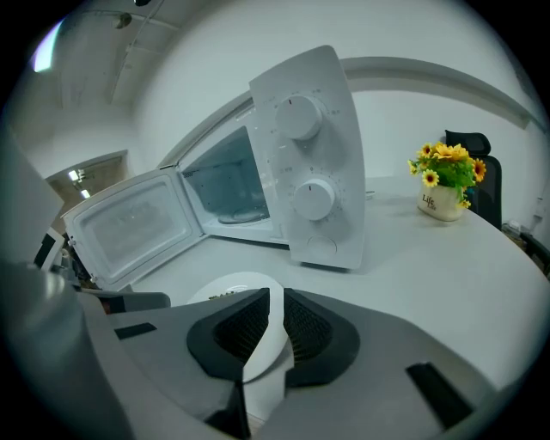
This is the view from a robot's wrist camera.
**Point (348,172) — depth? Reply in plain English.**
I'd say 0.102 m.

**Depth to point (295,254), please. Reply in plain English.**
It's about 0.184 m away.

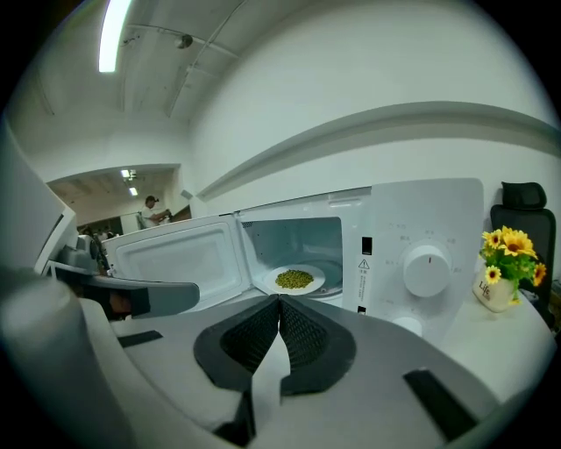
**Point (387,288) — depth? Reply in plain English.**
I'd say 0.101 m.

**Depth to point (180,144), please. Reply in plain English.**
It's about 1.899 m away.

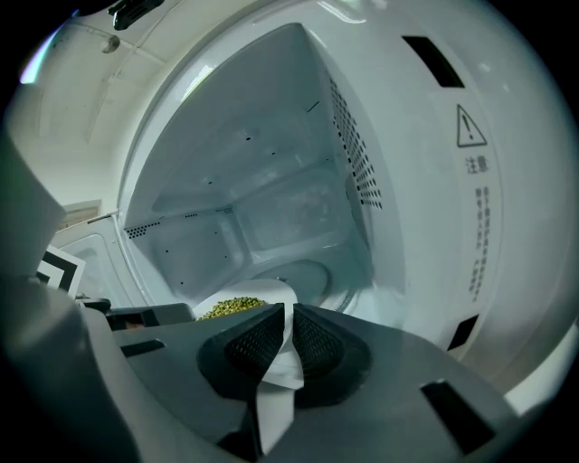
**Point (261,318) — depth? Reply in plain English.**
I'd say 0.080 m.

**Depth to point (265,260), please. Reply in plain English.**
It's about 0.361 m away.

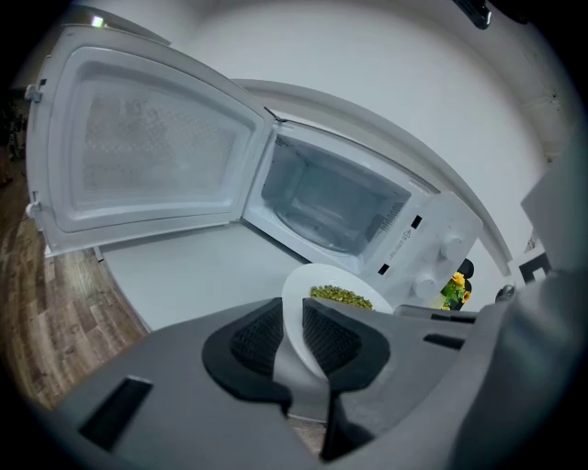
**Point (347,215) — depth? Reply in plain English.**
I'd say 0.484 m.

**Depth to point (228,265), please. Reply in plain English.**
It's about 0.204 m away.

